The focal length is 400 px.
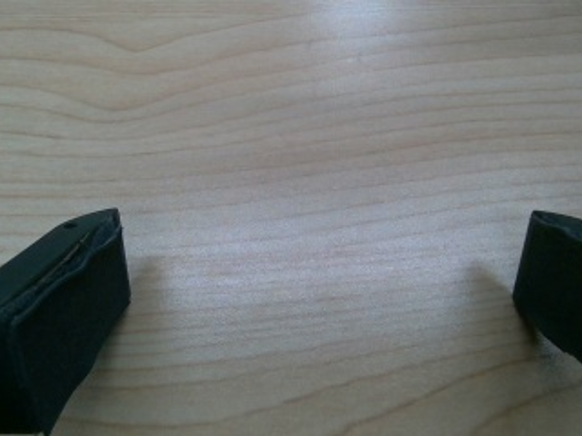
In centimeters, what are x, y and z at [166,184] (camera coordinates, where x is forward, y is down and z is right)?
(11.4, -1.0, -3.6)

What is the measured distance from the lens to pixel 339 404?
93 millimetres

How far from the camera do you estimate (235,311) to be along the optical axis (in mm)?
101

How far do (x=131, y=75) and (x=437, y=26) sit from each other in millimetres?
107

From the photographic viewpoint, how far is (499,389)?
0.314 feet

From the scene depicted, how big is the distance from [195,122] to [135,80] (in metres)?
0.027

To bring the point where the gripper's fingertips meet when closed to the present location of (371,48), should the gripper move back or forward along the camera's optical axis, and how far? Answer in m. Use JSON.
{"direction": "forward", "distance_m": 0.025}

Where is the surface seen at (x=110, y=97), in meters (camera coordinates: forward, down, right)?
(0.126, -0.039, -0.059)

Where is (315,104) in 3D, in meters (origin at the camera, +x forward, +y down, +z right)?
(0.127, -0.036, 0.008)

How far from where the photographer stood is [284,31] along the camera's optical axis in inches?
5.45

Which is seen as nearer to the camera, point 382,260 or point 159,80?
point 382,260

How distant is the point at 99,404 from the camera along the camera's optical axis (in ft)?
0.301

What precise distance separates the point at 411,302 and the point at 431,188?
0.114 ft

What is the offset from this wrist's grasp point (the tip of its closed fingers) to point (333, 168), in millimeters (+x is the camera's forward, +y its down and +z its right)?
(6, -17, 6)

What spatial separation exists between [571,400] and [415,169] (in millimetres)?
69

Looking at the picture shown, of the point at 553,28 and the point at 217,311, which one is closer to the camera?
the point at 217,311

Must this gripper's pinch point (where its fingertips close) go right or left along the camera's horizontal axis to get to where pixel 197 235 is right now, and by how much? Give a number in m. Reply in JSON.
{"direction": "left", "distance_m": 0.033}

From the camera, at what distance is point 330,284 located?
10.4 centimetres

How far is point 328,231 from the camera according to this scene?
0.110m

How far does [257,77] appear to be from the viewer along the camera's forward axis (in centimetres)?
13.0

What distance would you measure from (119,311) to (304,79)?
91 mm

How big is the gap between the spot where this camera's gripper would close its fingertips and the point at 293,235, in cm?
0.7

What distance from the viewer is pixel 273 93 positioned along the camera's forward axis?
0.419 ft

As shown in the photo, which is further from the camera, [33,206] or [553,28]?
[553,28]

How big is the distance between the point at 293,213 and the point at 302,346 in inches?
1.41
